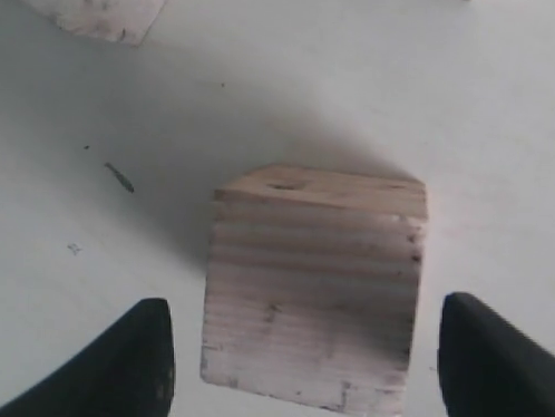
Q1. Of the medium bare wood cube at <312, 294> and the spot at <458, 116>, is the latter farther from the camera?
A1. Yep

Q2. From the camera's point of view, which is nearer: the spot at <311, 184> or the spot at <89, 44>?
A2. spot at <311, 184>

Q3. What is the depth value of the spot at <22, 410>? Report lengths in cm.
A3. 7.8

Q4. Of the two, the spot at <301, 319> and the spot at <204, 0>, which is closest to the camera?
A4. spot at <301, 319>

